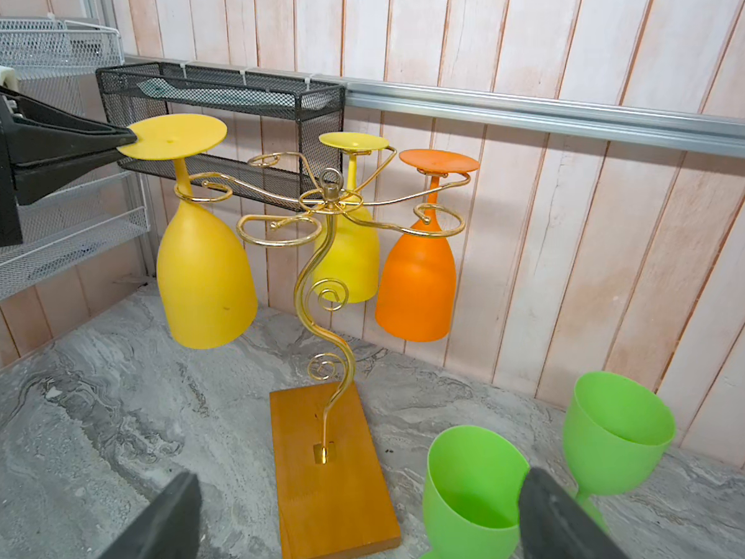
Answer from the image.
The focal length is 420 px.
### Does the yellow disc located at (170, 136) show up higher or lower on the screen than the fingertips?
higher

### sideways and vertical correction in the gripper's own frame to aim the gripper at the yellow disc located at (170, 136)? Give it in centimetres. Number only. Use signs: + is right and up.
(-13.6, 2.8)

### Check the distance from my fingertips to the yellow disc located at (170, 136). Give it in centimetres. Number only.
27.3

